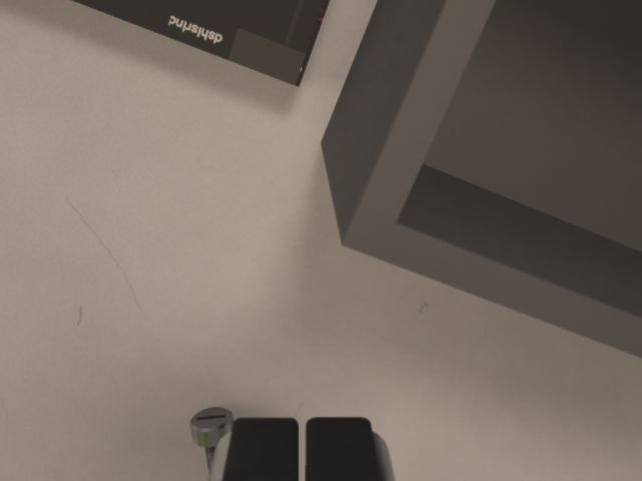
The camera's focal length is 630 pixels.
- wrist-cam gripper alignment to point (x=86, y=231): left: 5.4 cm; up: 2.0 cm
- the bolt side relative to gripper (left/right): left
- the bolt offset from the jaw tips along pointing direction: 6.1 cm
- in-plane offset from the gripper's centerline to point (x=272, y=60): left: 0.6 cm; up: 6.1 cm
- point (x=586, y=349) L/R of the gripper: right
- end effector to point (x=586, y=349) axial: 7.2 cm
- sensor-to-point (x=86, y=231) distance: 15.8 cm
